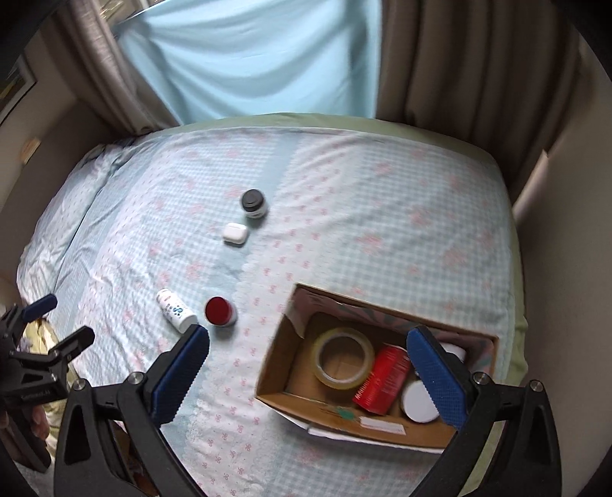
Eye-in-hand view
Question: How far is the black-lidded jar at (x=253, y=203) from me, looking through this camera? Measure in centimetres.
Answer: 47.0 cm.

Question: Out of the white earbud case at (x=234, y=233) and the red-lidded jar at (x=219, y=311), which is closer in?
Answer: The red-lidded jar.

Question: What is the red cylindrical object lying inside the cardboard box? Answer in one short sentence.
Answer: It looks like a red drink can.

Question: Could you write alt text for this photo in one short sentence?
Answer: Black grippers with blue pads reach over a patterned bed holding an open cardboard box and a few small containers.

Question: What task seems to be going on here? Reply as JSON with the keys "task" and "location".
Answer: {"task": "moving small items into or out of a cardboard box", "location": "on a bed"}

